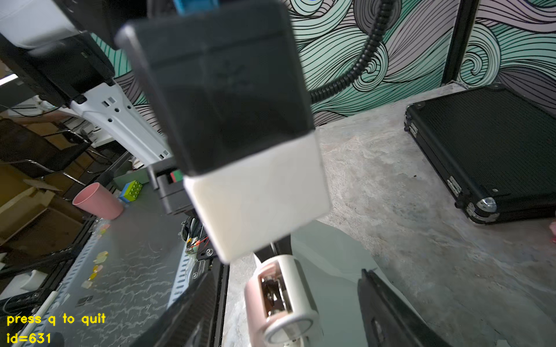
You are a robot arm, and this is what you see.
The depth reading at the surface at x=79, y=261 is 22 inches.
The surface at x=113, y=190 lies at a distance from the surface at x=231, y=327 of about 25 inches.
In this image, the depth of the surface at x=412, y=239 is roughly 14 inches.
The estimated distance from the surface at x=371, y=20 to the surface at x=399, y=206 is 18 inches.
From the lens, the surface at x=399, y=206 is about 16 inches away.
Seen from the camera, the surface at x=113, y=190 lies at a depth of 26 inches.
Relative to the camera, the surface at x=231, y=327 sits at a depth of 13 inches.
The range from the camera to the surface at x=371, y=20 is 21 inches.
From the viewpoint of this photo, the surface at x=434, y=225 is 14 inches away.
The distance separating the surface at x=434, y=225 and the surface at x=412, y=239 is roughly 2 inches.
